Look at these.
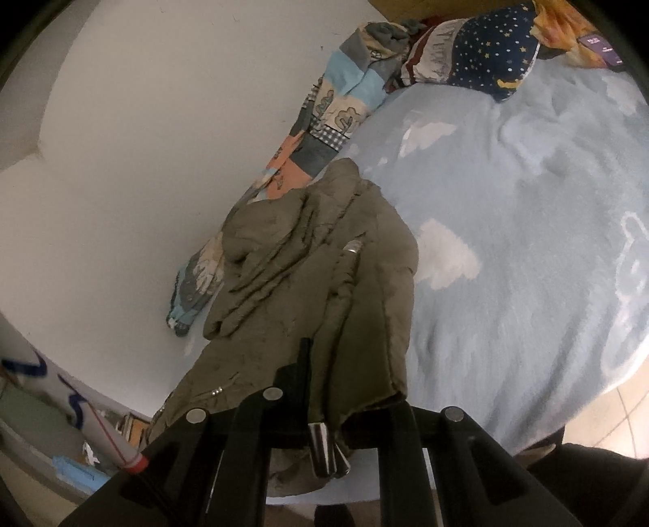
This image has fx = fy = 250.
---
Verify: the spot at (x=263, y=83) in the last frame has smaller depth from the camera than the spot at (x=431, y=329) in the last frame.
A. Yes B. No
B.
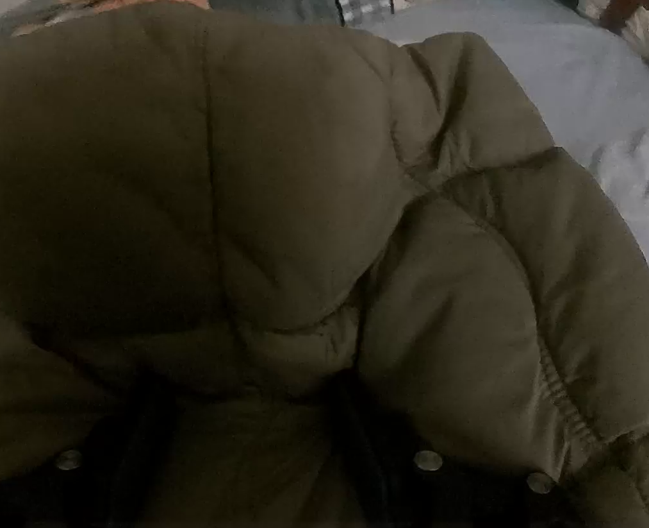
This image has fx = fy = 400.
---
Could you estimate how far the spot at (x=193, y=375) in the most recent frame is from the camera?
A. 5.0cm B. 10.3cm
B.
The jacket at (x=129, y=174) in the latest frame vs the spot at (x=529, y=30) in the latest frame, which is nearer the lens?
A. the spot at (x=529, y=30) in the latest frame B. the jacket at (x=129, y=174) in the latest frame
B.
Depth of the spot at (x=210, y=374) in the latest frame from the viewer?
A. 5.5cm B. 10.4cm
B.
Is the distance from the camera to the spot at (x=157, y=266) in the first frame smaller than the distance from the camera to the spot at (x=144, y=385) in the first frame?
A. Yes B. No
B.
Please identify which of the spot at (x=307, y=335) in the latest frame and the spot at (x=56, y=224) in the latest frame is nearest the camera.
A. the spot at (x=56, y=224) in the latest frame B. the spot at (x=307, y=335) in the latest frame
A.
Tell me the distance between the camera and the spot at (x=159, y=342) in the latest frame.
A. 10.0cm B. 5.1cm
A.
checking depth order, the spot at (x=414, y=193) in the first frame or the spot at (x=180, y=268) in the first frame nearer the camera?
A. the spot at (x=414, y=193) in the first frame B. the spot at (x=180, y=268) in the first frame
A.
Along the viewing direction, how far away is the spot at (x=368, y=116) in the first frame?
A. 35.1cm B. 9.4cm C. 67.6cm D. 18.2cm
C.
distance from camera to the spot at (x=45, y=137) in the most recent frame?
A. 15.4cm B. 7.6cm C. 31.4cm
B.
